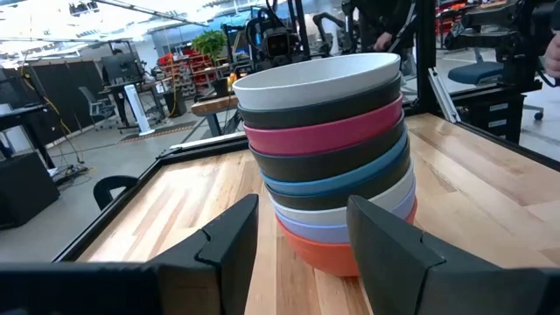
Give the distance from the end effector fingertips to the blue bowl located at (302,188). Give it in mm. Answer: 129
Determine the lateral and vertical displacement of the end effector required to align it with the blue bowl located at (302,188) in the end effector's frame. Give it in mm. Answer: right 7; down 49
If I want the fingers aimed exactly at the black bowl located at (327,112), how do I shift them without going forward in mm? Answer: right 22; up 18
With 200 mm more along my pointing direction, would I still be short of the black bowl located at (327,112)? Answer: no
